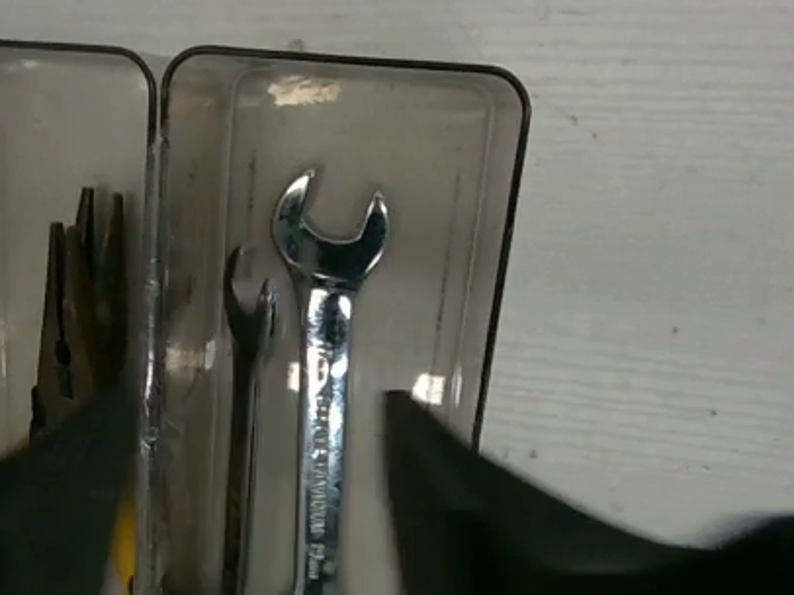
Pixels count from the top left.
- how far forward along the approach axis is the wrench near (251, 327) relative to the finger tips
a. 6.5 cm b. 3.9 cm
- a
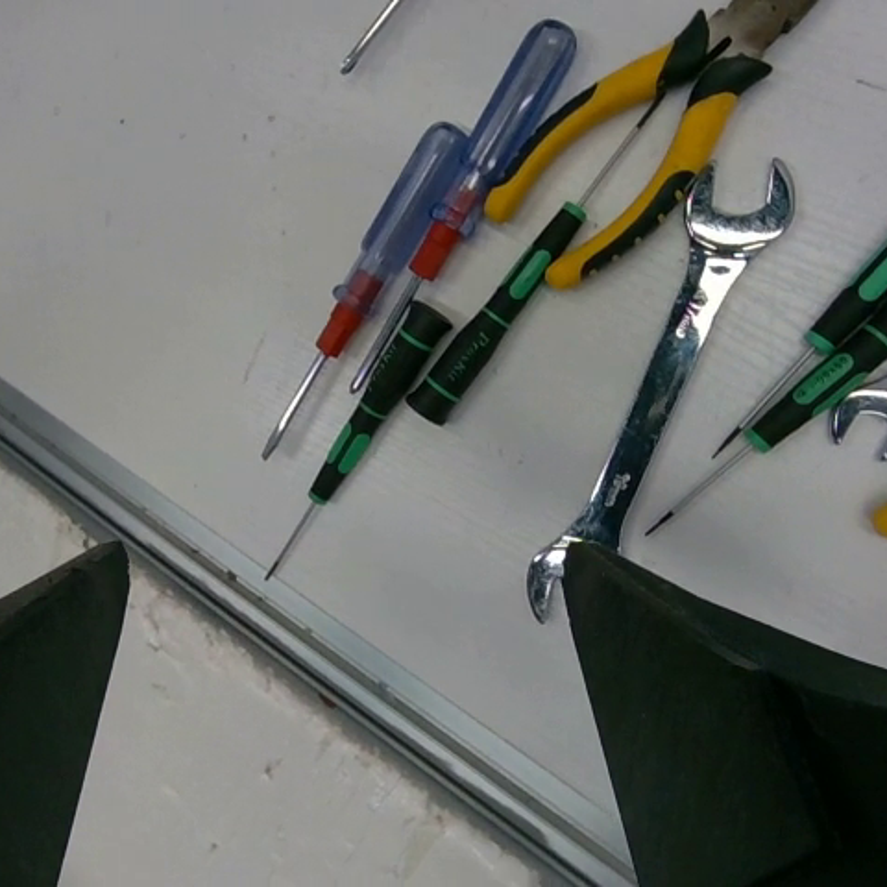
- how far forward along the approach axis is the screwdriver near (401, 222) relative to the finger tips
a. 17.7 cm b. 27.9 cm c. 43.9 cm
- a
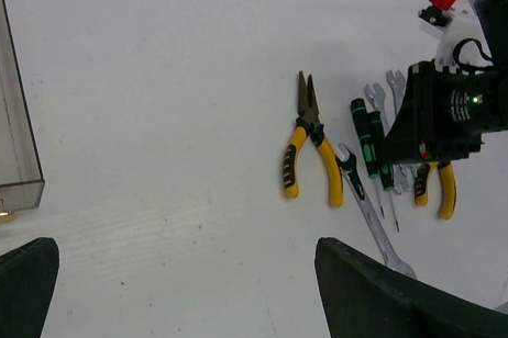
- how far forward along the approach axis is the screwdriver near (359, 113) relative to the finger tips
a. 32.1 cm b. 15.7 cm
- a
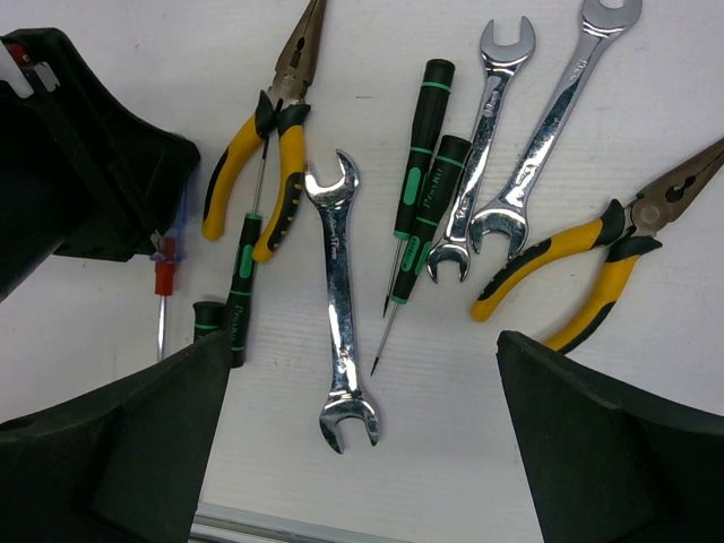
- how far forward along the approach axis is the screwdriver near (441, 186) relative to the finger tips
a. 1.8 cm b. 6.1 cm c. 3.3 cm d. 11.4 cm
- d
